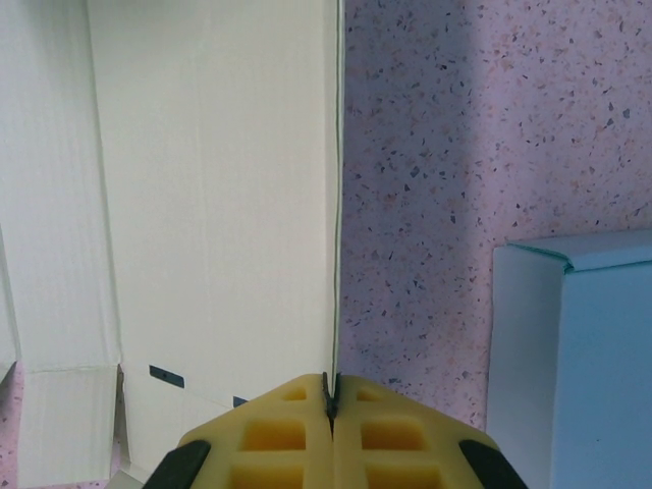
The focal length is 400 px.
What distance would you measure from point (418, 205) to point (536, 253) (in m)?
0.052

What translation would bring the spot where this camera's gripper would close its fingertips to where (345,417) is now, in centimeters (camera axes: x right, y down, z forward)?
(0.2, -0.5, -2.4)

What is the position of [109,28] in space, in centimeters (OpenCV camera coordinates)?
(-7.9, -8.0, 14.3)

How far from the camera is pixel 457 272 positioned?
185 mm

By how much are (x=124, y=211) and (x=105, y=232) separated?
1.3cm

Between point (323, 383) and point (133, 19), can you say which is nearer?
point (323, 383)

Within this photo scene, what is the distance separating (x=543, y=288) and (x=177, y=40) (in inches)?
6.45

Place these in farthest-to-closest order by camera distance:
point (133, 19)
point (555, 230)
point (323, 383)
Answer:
point (555, 230), point (133, 19), point (323, 383)

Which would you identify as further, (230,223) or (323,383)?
(230,223)

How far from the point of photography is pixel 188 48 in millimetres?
136

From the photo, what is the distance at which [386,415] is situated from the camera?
7.0 centimetres

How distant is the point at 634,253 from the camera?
150 mm

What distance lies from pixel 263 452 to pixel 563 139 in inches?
7.40

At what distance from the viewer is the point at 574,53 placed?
0.174 m

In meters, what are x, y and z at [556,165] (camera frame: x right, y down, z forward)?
(0.106, -0.038, 0.183)

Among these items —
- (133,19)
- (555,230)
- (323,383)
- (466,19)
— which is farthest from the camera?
(555,230)

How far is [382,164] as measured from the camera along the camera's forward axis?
6.70 inches

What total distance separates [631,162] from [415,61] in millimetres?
117

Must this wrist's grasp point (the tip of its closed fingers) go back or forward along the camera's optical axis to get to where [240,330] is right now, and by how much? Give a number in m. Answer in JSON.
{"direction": "forward", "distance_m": 0.055}

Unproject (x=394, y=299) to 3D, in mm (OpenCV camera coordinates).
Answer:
(31, 23, 183)

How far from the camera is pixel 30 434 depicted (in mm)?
157

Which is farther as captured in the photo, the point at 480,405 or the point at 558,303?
the point at 480,405

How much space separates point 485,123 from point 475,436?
147 mm

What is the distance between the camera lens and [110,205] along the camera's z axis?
158 millimetres

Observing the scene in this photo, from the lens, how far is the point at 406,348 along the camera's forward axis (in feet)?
0.618

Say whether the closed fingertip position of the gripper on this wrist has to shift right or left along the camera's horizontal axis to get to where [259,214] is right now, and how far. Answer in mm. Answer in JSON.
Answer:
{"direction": "left", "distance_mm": 25}

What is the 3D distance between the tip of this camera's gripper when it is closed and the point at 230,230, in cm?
7.4
